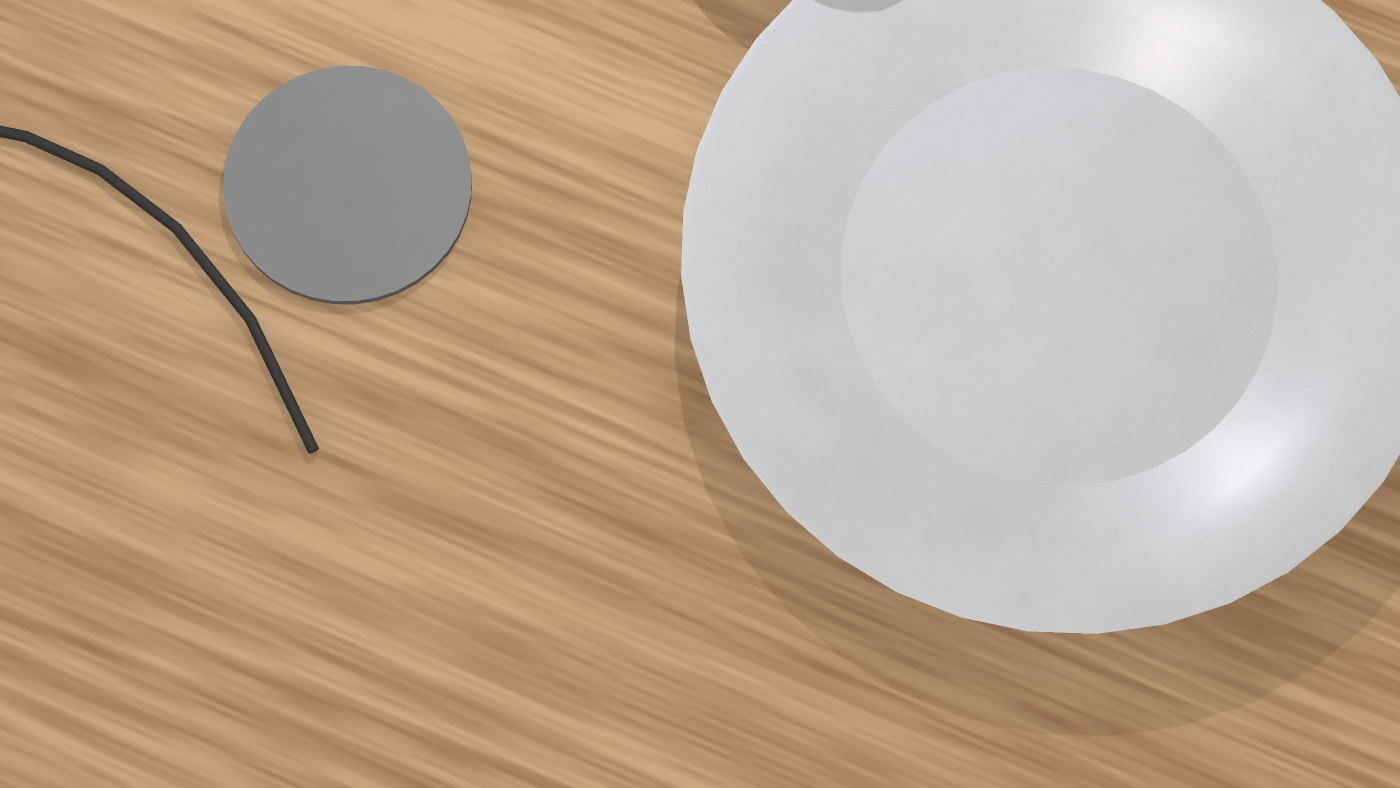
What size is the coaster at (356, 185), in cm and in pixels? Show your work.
Actual size ~ 8.8 cm
Edge pixels: (223, 185), (471, 185)
Apparent size = 471 - 223 = 248 px
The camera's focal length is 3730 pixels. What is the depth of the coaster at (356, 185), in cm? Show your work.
Depth = focal length * actual size / apparent size = 3730 * 8.8 / 248 = 132.4 cm
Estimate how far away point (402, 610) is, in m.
1.28
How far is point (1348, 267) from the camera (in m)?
1.31
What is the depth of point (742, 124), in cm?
131.0
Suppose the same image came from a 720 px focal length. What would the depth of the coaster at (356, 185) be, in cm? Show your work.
Depth = focal length * actual size / apparent size = 720 * 8.8 / 248 = 25.5 cm
